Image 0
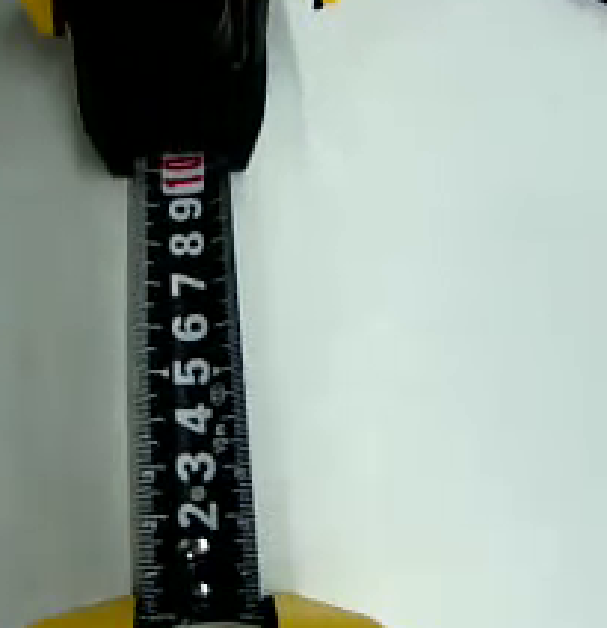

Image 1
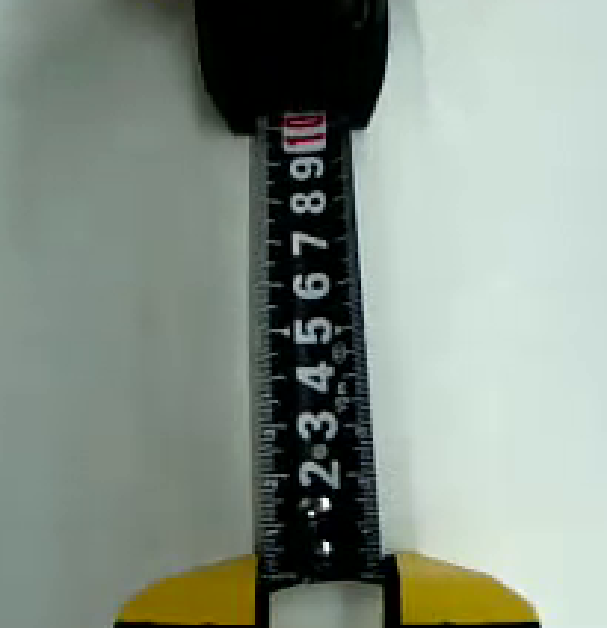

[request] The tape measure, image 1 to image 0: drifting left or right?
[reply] Left
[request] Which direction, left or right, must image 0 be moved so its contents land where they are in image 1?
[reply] Right
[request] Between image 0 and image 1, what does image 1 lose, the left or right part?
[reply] Right
